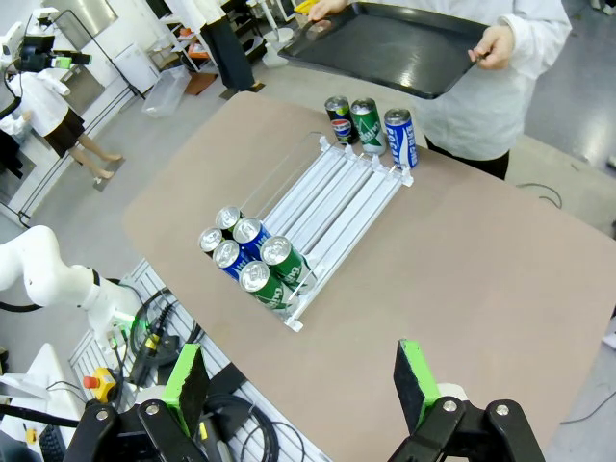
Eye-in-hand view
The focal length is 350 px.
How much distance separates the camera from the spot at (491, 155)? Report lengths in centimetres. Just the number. 83
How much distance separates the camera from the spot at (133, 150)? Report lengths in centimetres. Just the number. 295
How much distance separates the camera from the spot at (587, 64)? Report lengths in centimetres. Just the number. 174
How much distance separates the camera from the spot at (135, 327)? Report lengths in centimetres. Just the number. 91
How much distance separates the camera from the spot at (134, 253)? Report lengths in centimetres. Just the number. 222
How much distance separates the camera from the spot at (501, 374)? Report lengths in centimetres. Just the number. 46
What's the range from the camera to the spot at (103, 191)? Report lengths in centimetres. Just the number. 281
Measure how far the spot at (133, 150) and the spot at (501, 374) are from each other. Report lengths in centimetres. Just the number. 333
